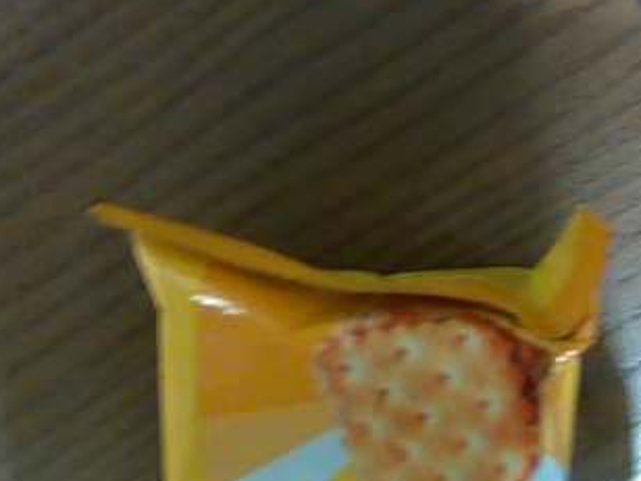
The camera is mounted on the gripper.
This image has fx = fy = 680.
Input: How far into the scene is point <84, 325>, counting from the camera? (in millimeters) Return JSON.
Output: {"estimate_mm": 103}
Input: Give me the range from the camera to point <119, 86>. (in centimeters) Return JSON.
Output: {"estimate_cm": 9.9}
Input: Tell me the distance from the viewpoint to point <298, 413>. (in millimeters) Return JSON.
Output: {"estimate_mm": 75}
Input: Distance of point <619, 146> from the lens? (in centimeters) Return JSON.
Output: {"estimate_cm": 9.3}
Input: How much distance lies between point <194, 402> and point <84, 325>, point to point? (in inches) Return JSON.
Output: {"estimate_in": 1.3}
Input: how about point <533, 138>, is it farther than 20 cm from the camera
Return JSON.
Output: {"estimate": false}
